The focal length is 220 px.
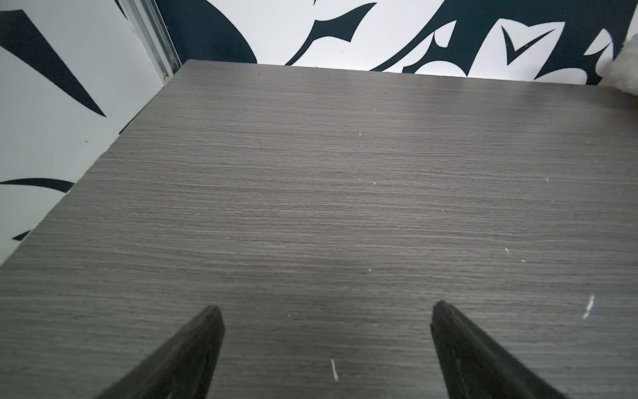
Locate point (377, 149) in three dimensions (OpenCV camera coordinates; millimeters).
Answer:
(63, -47, 260)

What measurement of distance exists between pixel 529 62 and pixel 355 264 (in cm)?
47.5

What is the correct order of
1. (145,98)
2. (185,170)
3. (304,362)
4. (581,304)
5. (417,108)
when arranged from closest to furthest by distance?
(304,362) < (581,304) < (185,170) < (417,108) < (145,98)

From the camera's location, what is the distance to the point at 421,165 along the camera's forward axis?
24.7 cm

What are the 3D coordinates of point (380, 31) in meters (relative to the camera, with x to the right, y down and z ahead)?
(0.091, -0.243, 0.359)

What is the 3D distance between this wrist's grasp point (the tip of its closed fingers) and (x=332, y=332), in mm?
61

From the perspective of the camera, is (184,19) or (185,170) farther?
(184,19)

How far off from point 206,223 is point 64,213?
0.411 feet

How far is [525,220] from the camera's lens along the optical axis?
206 millimetres

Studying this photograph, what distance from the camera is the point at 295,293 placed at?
0.522 feet

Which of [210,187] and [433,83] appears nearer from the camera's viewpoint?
[210,187]

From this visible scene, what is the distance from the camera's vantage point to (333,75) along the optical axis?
1.246ft

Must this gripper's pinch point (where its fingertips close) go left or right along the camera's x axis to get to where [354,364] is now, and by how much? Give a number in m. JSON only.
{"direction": "right", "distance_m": 0.018}

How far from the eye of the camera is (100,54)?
29.8 cm

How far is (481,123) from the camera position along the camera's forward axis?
0.307 m

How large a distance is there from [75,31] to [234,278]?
13.81 inches

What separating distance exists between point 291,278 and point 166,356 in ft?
0.335

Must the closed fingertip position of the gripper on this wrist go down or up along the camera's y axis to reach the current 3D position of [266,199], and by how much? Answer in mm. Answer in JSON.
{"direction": "up", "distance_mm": 44}

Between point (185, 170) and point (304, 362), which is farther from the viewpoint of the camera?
point (185, 170)

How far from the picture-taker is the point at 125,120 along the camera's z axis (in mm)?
331

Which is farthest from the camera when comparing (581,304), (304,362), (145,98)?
(145,98)

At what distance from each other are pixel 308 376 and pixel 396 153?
21.3cm

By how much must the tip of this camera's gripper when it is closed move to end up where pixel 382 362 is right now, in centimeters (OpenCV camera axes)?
(3.6, 4.8, 4.2)

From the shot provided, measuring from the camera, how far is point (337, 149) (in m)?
0.258

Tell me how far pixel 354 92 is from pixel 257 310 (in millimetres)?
308

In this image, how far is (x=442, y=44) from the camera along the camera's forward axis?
14.55 inches

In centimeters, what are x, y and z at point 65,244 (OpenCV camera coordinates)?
(-20.6, 3.9, 17.6)
